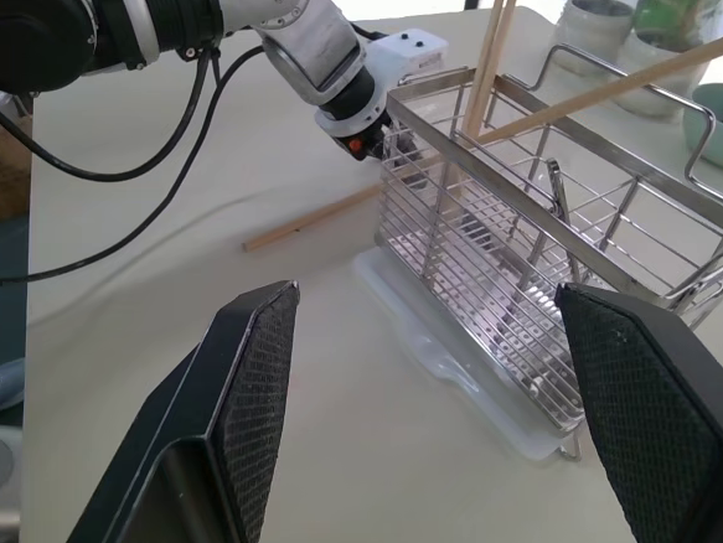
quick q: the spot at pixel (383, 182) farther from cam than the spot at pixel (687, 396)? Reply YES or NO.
YES
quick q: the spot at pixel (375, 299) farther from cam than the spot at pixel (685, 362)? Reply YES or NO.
YES
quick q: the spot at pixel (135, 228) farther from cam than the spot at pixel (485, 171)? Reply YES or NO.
YES
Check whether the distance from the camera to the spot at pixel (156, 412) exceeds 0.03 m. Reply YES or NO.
YES
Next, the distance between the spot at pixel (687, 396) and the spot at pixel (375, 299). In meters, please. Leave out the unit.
0.305
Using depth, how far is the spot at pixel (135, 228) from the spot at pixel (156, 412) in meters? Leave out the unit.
0.371
